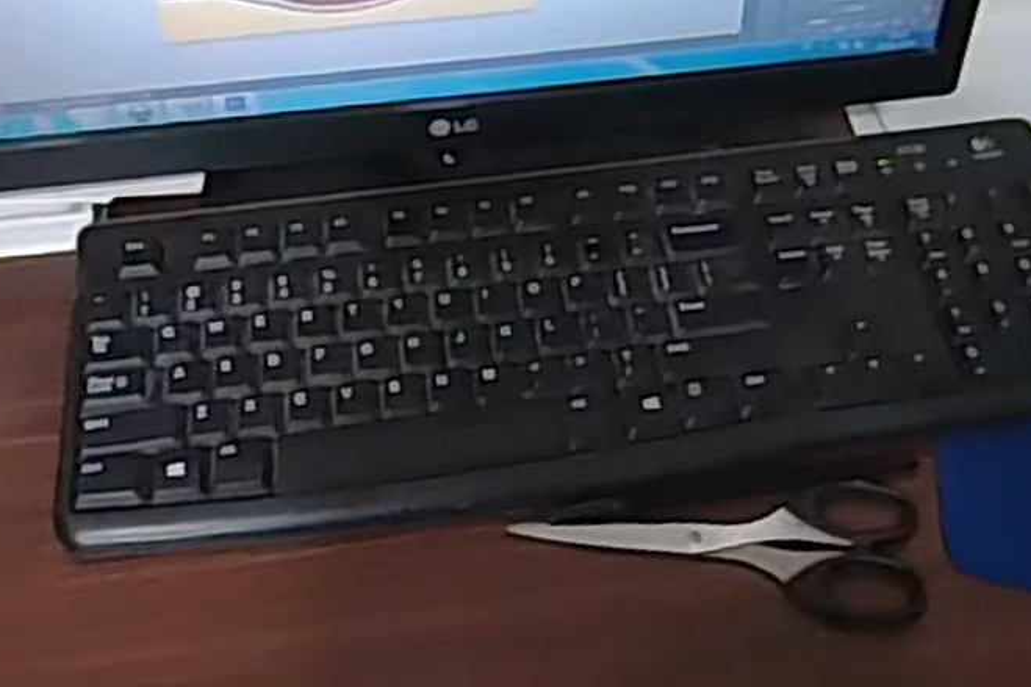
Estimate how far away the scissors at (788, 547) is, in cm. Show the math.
Opposite edges: (525, 542), (909, 497)
Physical size across the view ≈ 14.7 cm
Size in pixels = √((909 − 525)² + (542 − 497)²) = 387 px
Focal length ≈ 1230 px
Distance from the camera = focal length × physical size ÷ size in pixels = 1230 × 14.7 ÷ 387 = 46.7 cm
